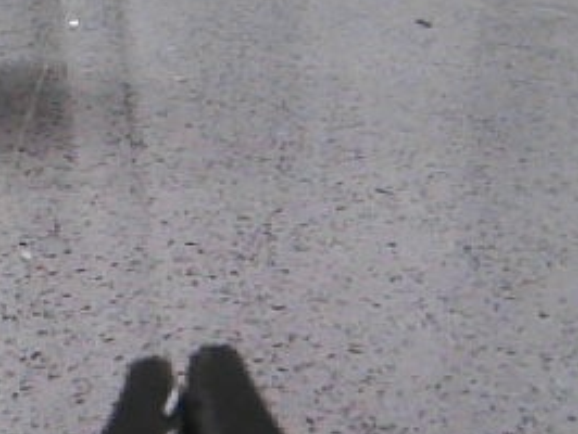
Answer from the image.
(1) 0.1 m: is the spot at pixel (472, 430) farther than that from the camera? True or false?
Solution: true
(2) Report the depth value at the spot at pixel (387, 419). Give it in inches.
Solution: 9.8 in
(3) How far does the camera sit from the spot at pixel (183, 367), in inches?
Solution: 10.2 in
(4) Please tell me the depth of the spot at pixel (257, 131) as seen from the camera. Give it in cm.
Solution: 38.4 cm
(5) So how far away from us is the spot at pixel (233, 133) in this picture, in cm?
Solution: 38.1 cm
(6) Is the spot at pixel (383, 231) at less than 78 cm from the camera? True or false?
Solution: true
